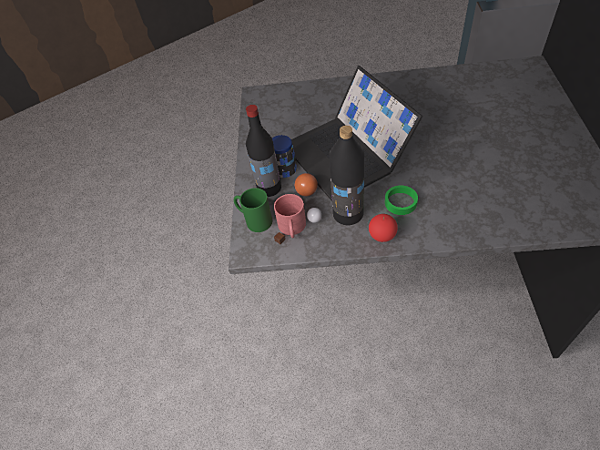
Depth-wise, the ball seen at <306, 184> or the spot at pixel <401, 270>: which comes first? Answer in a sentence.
That would be the ball seen at <306, 184>.
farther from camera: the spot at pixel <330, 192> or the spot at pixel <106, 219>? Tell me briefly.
The spot at pixel <106, 219>, I'd say.
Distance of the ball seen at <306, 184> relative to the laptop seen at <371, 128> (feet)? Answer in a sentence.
It comes to 1.0 feet.
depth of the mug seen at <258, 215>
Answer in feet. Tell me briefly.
About 4.2 feet.
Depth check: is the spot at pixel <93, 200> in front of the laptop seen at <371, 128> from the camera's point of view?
nope
